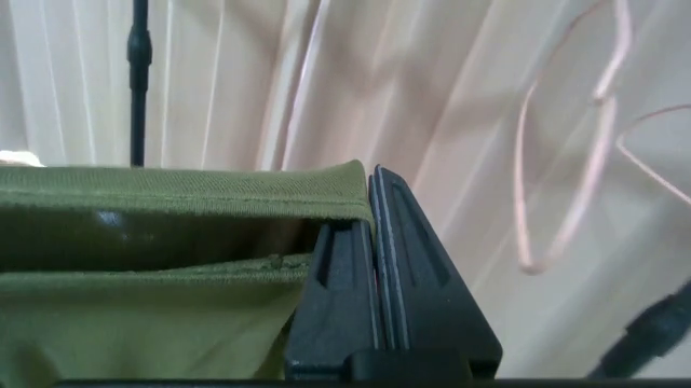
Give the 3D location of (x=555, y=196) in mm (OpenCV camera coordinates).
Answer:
(333, -1, 555)

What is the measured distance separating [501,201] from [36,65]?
128.1 cm

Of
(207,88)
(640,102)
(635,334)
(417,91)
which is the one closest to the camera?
(635,334)

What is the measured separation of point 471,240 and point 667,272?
283 mm

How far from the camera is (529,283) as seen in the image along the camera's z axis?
2.052 ft

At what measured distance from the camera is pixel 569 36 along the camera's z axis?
18.66 inches

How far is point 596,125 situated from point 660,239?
0.196 meters

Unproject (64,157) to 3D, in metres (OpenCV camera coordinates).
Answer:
(-0.904, -0.128, 1.117)

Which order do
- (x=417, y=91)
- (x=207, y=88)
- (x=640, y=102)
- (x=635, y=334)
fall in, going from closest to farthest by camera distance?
(x=635, y=334) → (x=640, y=102) → (x=417, y=91) → (x=207, y=88)

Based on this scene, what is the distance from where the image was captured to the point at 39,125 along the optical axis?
1106 millimetres

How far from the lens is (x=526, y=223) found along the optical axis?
1.935 feet

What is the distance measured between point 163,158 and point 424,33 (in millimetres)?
723

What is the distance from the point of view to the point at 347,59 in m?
0.625

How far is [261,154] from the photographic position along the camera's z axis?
78.5 centimetres

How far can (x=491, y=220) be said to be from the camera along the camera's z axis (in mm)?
615

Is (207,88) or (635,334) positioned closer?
(635,334)

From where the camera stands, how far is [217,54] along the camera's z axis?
2.382ft

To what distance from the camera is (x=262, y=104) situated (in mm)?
734

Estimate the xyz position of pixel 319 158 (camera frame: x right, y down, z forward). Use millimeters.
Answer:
(-54, -79, 730)

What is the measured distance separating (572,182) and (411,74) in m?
0.303

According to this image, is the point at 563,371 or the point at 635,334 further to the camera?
the point at 563,371

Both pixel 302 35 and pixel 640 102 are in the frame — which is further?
pixel 302 35

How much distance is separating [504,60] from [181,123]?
0.703 metres
